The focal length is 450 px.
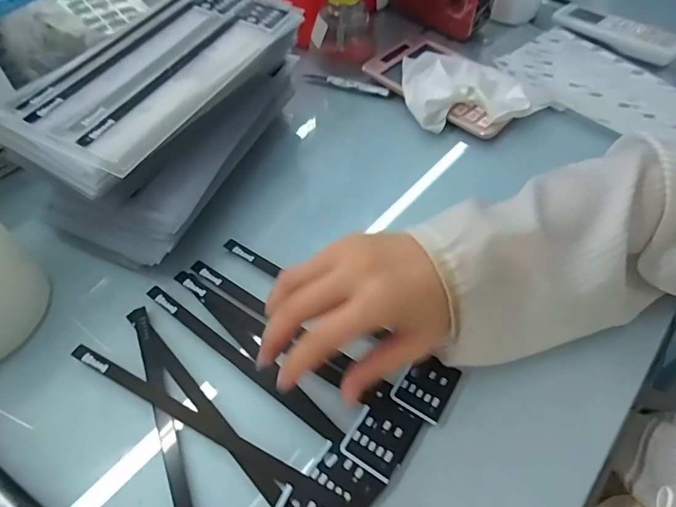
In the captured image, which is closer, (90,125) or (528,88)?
(90,125)

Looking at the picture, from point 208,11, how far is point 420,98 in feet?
0.743

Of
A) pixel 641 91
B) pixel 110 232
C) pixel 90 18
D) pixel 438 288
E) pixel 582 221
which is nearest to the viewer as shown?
pixel 438 288

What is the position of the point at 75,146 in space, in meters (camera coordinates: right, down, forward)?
(-0.181, -0.074, 0.308)

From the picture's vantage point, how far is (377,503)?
27.7cm

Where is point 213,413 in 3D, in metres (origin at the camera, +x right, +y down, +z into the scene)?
(-0.086, 0.110, 0.307)

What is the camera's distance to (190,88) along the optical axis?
348mm

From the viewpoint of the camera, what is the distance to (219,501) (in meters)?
0.277

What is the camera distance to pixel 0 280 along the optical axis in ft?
1.073

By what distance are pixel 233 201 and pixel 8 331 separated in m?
0.260

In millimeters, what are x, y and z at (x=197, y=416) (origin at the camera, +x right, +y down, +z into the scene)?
(-96, 112, 306)

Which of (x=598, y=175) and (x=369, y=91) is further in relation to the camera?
(x=369, y=91)

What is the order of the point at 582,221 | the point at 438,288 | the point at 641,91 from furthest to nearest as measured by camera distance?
the point at 641,91 → the point at 582,221 → the point at 438,288

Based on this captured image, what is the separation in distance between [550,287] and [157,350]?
0.916 feet

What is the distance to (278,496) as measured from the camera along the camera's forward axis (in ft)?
0.909

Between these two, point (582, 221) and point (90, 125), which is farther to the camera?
point (90, 125)

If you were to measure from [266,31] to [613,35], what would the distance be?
449mm

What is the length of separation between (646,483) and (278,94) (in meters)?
0.454

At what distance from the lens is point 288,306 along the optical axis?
0.265 m

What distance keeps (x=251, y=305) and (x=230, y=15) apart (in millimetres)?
265

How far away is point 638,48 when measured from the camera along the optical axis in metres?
0.543

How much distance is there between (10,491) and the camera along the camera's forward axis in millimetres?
259

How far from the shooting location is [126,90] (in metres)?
0.343
